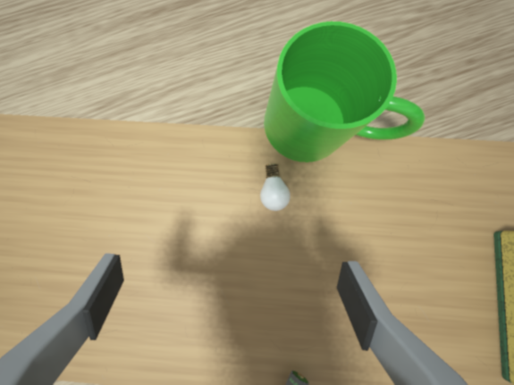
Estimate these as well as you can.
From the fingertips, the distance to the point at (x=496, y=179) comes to 10.5 inches.
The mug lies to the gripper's right.
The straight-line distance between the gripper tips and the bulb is 4.5 inches.
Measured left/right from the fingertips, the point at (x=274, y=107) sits 1.2 inches right.
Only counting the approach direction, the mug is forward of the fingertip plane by 6.6 inches.
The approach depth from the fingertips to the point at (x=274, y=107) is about 4.3 inches.
